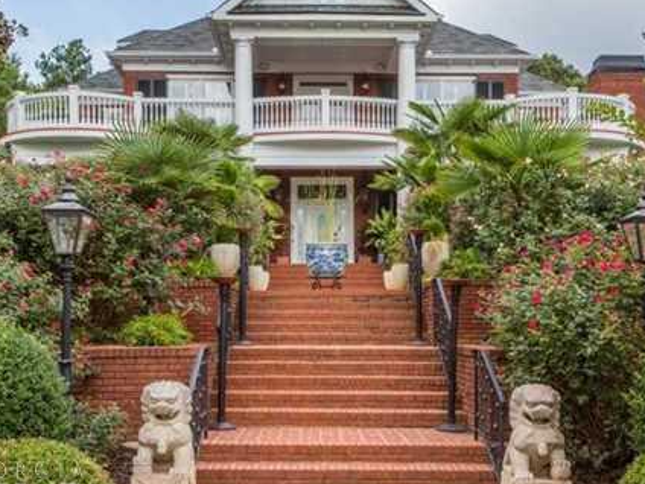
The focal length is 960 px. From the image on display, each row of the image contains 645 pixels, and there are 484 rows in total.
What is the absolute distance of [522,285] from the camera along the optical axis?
352 inches

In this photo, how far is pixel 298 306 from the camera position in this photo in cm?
1232

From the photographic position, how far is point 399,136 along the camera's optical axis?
1471cm

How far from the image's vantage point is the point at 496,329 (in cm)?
852

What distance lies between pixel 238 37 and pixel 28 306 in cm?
1218

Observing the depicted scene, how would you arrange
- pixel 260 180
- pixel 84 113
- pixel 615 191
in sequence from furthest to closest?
pixel 84 113, pixel 260 180, pixel 615 191

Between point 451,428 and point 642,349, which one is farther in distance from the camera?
point 451,428

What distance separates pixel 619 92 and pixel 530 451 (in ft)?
53.8

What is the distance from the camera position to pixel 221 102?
1980 cm

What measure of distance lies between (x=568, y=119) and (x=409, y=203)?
6.05 m

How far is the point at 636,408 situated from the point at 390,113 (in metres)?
13.6

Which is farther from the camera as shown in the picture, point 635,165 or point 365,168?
point 365,168

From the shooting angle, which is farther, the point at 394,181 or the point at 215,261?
the point at 394,181

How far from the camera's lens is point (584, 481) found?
785 centimetres

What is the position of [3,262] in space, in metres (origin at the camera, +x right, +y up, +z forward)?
(-2.92, -0.19, 8.82)

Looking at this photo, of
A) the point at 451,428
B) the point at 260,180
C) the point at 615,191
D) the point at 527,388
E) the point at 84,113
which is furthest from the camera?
the point at 84,113

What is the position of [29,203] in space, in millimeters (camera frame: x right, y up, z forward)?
(-3041, 404, 9964)

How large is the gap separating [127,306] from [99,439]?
2676mm

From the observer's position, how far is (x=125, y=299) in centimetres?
1020

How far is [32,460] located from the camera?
5.97 metres

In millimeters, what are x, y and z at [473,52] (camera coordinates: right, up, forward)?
(3492, 4369, 21889)

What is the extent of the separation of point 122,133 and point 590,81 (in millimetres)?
14230

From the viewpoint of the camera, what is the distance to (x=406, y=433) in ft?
29.0
